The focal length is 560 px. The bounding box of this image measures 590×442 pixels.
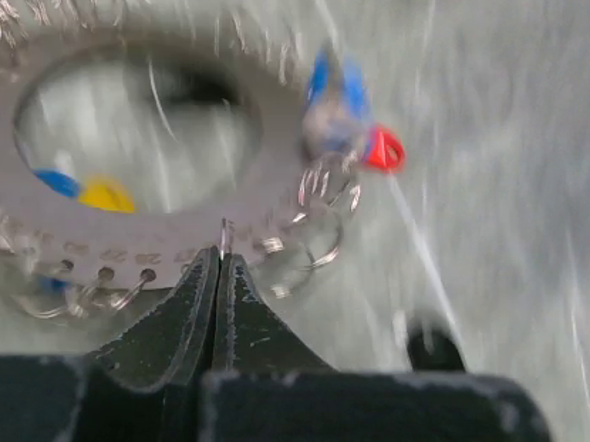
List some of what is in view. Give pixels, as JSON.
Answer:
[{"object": "keyring", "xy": [157, 236]}]

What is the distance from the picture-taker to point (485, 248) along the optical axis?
0.854ft

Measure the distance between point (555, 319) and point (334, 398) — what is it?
25.4 centimetres

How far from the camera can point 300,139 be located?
0.21 meters

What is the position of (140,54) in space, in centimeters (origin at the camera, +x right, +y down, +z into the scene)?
(-6.5, -7.0, 22.7)

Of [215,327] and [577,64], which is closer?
[215,327]

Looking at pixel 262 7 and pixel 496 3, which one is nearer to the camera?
pixel 262 7

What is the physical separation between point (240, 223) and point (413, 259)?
3.45 inches

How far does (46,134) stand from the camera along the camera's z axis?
7.80 inches

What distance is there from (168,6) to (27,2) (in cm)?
6.1

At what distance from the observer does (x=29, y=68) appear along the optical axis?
19.5 cm

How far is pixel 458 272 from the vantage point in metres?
0.25

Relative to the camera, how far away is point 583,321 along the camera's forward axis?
0.27 meters

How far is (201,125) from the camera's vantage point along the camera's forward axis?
22.7 centimetres

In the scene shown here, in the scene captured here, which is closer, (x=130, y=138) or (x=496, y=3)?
(x=130, y=138)

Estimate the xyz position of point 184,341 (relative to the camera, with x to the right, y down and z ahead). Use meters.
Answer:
(-0.017, 0.019, 0.087)

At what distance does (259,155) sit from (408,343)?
0.09 metres

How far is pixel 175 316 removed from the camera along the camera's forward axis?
0.10 m
